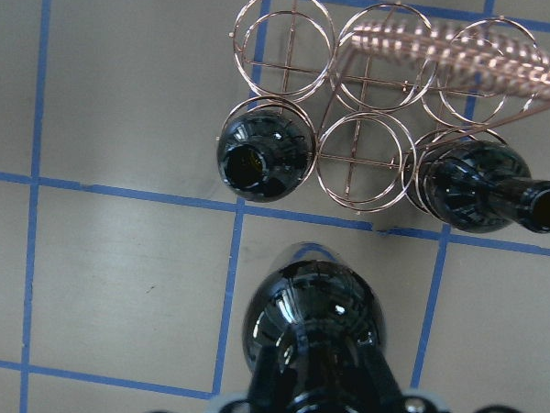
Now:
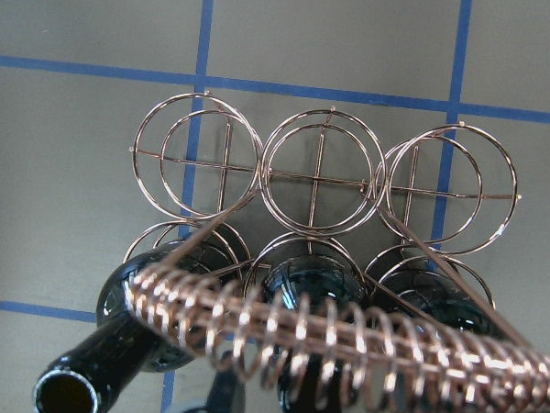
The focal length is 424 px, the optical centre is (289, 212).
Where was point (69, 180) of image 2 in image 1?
[150, 78]
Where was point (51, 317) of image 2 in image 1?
[135, 198]
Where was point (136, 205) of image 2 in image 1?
[209, 101]
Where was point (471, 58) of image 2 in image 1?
out of view
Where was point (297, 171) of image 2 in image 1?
[349, 73]
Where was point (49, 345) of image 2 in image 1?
[133, 222]
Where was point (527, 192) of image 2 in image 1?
hidden
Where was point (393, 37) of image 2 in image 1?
out of view
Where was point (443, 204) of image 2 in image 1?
[472, 103]
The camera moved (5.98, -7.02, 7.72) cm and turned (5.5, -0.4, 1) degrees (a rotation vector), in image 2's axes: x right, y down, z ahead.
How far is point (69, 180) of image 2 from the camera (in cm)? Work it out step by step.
Same point in image 1: (150, 78)
Lens distortion: small
Corrected for the turn = (150, 78) rotated by (-5.5, 0.4, -1) degrees = (155, 124)
Disparity in x = 155 - 69 = 86 px
Pixels from centre = 155 - 289 = -134 px
Depth = (focal length · move right - pixels from centre · move ahead) / disparity = (424 · 5.98 - (-134) · 7.72) / 86 = (2535.52 - (-1034.48)) / 86 = 3570 / 86 = 41.5 cm
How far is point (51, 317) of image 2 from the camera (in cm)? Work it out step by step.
Same point in image 1: (135, 198)
Lens distortion: small
Corrected for the turn = (135, 198) rotated by (-5.5, 0.4, -1) degrees = (138, 241)
Disparity in x = 138 - 51 = 87 px
Pixels from centre = 138 - 289 = -151 px
Depth = (focal length · move right - pixels from centre · move ahead) / disparity = (424 · 5.98 - (-151) · 7.72) / 87 = (2535.52 - (-1165.72)) / 87 = 3701.24 / 87 = 42.5 cm
